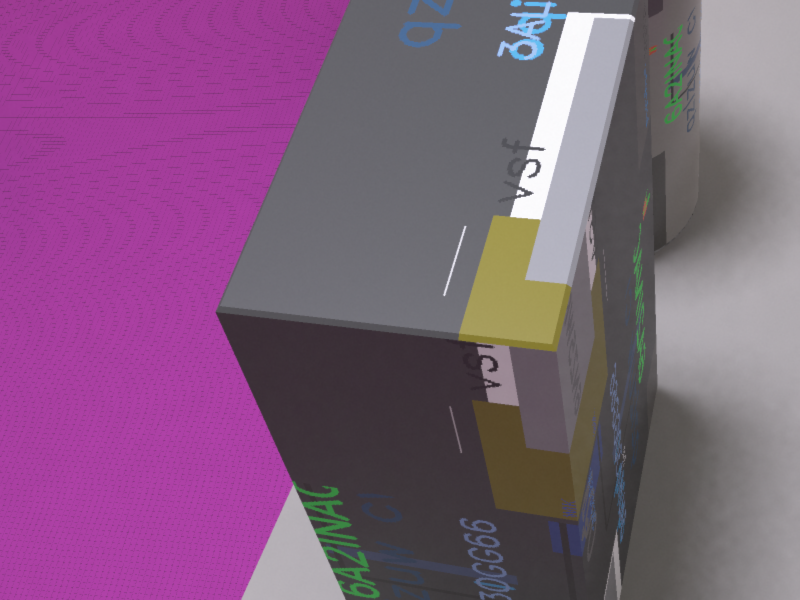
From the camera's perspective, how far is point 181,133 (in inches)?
89.79

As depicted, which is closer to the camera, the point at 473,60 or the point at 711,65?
the point at 473,60

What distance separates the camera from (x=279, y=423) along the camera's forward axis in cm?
24.9

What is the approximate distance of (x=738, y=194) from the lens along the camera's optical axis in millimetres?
415

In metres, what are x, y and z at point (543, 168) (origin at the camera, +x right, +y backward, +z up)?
(0.025, -0.230, 0.023)

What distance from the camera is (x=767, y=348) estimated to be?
1.237 feet

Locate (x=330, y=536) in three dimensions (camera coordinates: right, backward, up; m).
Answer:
(-0.015, -0.284, -0.052)

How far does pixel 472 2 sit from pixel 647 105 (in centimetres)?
4.9

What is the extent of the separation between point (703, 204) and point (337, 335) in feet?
0.744

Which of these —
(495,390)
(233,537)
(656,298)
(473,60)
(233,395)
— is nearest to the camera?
(495,390)

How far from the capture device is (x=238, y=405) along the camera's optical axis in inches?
74.40

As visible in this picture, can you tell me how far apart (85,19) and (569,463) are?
2.461 metres

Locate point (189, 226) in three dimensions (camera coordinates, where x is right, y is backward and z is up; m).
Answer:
(-0.347, -2.134, 0.121)

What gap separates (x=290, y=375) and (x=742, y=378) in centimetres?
18.2

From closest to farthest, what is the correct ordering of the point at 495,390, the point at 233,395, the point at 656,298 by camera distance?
the point at 495,390 → the point at 656,298 → the point at 233,395

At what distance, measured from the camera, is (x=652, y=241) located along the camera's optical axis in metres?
0.323

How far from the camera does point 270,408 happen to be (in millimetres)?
245

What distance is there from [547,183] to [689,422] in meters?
0.159

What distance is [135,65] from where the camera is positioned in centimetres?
242.1

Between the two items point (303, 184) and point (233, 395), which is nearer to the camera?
point (303, 184)

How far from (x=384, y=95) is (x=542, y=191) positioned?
41 millimetres

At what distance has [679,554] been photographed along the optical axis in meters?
0.342

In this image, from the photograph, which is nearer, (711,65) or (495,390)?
(495,390)
